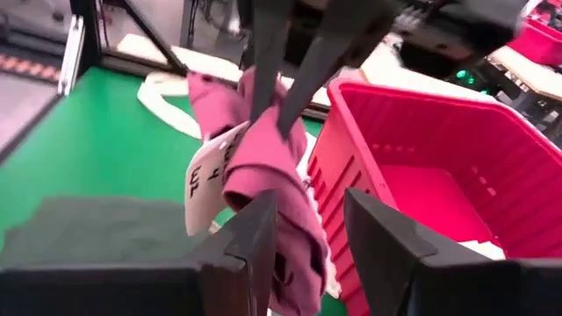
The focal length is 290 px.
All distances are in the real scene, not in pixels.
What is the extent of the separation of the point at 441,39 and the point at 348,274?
37.7 cm

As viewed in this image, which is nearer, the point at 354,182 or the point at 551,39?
the point at 354,182

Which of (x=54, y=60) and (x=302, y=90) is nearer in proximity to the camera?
(x=302, y=90)

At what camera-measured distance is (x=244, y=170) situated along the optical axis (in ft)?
0.37

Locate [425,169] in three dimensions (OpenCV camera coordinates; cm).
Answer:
(36.9, 3.1, 71.4)

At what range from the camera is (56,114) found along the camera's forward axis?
51.7 centimetres

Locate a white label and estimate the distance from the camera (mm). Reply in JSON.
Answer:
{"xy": [208, 190], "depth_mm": 144}

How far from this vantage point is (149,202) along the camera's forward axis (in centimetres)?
33.3

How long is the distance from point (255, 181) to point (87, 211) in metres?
0.27

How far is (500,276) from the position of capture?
3.9 centimetres

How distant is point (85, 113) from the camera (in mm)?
540

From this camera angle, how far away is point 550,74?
94.21 inches

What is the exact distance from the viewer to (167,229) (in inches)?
12.10

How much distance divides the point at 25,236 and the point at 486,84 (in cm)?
344.6

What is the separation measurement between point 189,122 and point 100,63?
24.9cm

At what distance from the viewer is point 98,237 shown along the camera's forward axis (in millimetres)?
281

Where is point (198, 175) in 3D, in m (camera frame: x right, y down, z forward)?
(-0.038, 0.009, 0.137)

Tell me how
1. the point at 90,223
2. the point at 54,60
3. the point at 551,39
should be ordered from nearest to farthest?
the point at 90,223 < the point at 54,60 < the point at 551,39
